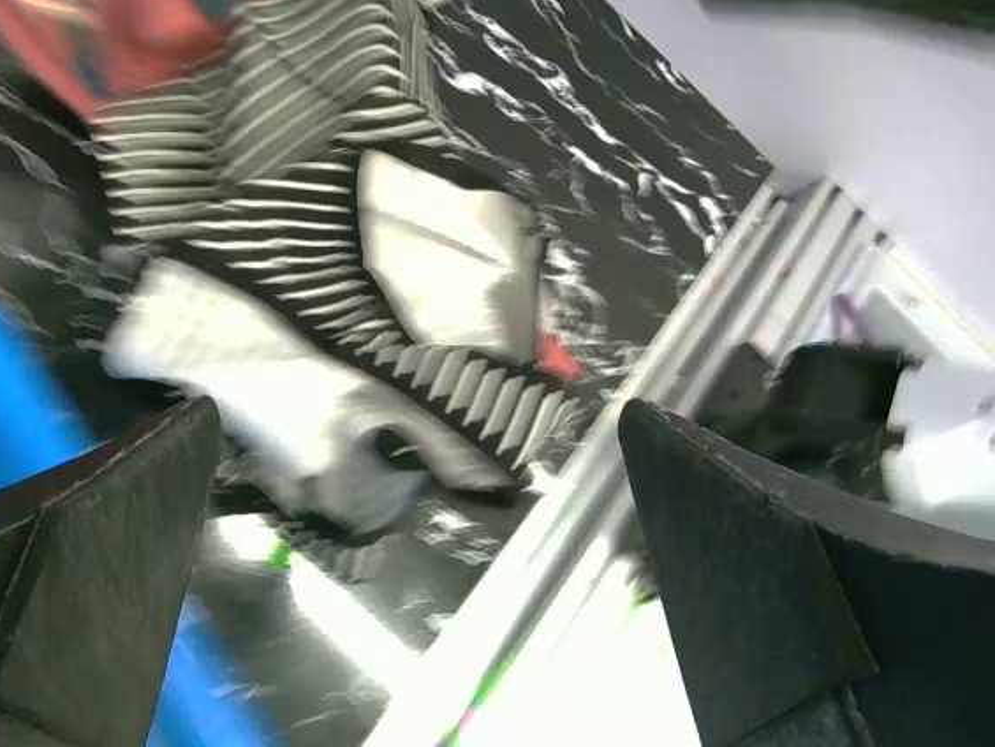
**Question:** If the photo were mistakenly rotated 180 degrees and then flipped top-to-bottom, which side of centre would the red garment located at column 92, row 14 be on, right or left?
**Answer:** right

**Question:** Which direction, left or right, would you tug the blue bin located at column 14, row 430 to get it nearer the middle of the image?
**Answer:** right

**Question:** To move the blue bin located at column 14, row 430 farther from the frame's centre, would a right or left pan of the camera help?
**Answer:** right

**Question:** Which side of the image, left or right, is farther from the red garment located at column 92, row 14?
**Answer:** right

